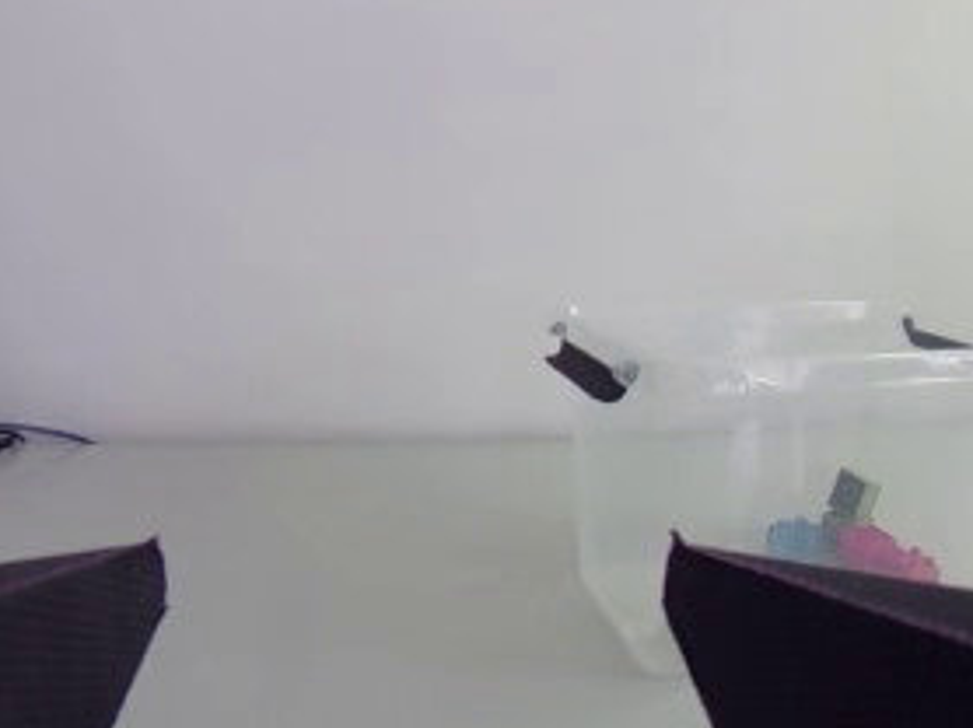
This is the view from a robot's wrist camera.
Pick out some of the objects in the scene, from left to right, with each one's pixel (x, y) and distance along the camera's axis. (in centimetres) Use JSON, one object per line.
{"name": "blue object", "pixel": [796, 540], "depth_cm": 38.2}
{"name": "pink object", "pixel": [862, 547], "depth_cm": 38.7}

